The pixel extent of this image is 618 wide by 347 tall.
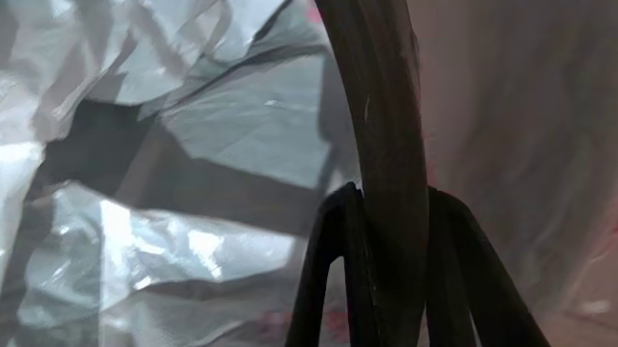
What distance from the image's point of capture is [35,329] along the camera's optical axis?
219 mm

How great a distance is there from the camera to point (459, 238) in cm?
10.7

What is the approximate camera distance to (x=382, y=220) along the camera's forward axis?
107mm

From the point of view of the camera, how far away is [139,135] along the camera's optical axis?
0.284 metres

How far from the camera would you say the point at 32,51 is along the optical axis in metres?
0.233

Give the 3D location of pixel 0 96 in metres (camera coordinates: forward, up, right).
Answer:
(0.224, 0.026, -0.108)

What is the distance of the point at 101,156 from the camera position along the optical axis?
271 millimetres

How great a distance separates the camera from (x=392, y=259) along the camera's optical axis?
0.109m

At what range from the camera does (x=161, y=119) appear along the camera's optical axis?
0.300m

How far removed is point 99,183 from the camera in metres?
0.261
